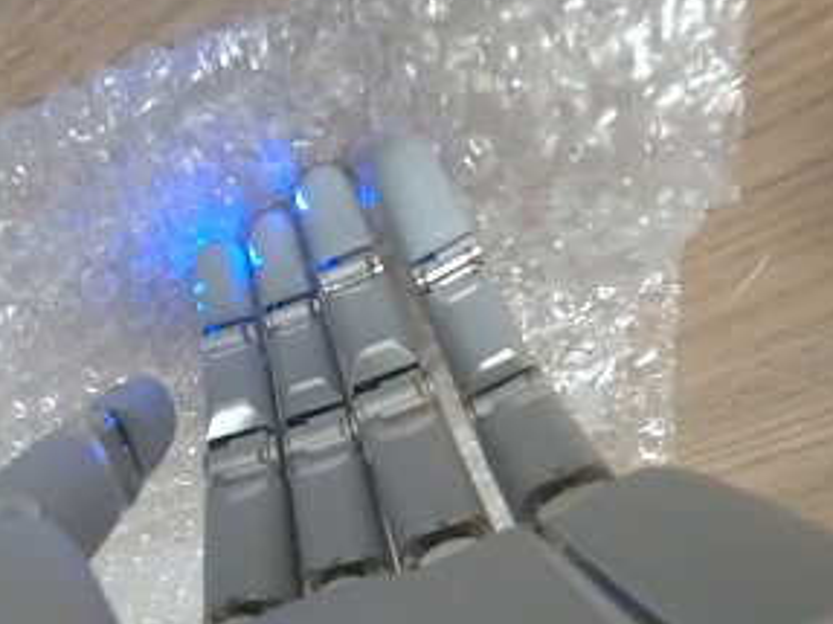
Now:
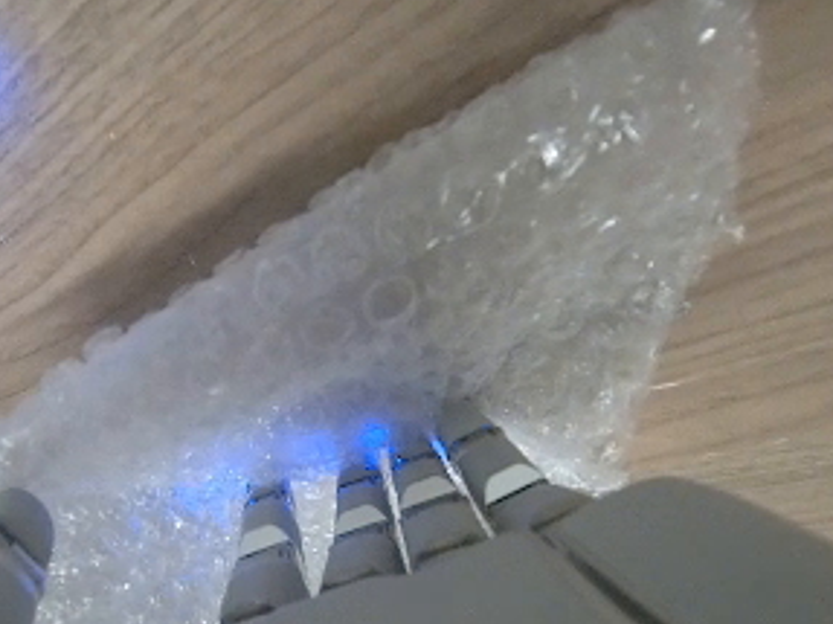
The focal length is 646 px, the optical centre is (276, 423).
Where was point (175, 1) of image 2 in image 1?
out of view
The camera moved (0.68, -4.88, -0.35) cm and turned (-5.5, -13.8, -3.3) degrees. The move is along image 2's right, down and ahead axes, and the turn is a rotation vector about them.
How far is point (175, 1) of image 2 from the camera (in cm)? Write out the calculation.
In image 1: out of view, so can't triangulate
Estimated depth ~ 12.0 cm
